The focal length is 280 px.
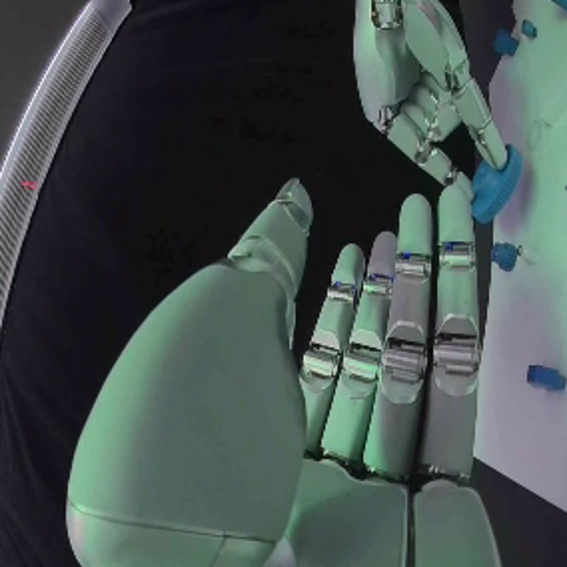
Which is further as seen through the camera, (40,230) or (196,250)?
(40,230)

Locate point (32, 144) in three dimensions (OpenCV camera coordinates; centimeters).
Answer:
(-124.8, -58.5, 94.4)

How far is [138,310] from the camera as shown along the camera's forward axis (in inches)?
28.84

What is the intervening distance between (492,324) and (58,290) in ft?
4.15

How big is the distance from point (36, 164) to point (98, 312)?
88.4cm

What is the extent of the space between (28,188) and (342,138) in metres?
1.47

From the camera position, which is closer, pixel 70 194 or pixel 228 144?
pixel 228 144

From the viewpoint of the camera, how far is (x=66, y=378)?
2.516 feet

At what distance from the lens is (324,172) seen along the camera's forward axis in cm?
67.6

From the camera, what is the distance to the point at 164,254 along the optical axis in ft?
2.44

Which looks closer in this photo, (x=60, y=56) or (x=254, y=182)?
(x=254, y=182)

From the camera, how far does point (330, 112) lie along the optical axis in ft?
2.30

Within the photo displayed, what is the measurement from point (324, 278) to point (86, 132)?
1207mm

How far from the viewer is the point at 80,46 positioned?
1.00 metres

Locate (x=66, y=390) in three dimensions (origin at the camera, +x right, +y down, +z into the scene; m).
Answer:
(-0.779, 0.305, 0.758)

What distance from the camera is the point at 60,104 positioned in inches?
40.14

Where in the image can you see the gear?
(494, 178)

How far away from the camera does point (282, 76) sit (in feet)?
2.48
